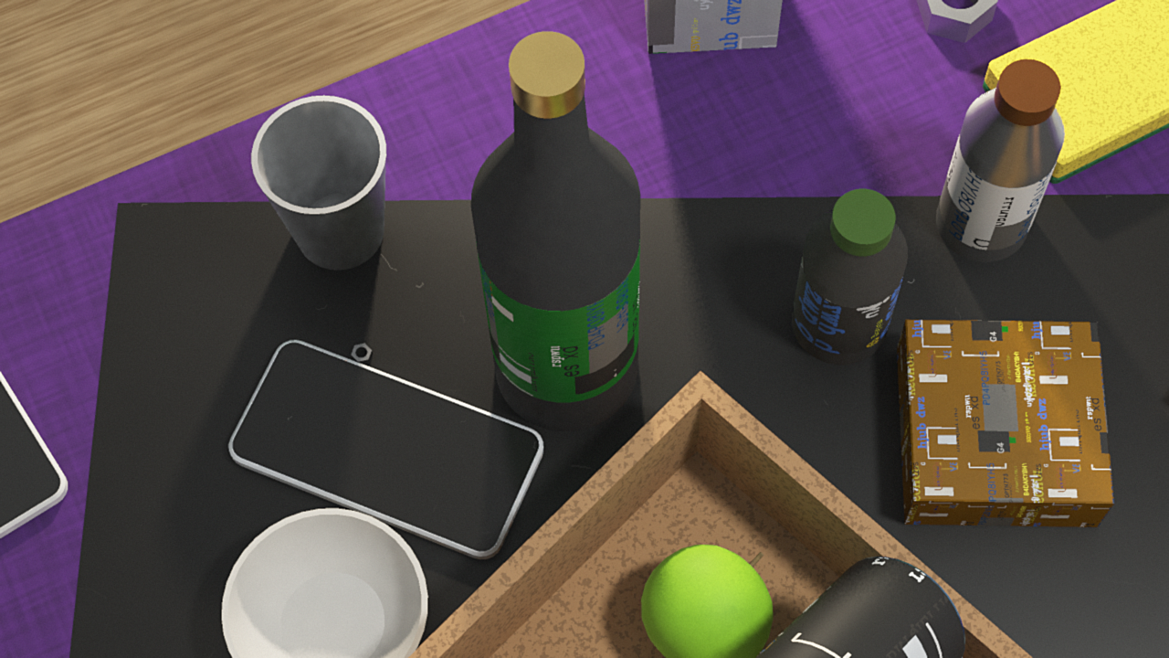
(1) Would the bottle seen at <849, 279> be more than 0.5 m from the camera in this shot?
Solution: Yes
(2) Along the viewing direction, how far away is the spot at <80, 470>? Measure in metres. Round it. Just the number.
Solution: 1.06
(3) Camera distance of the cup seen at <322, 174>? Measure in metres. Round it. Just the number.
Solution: 1.10
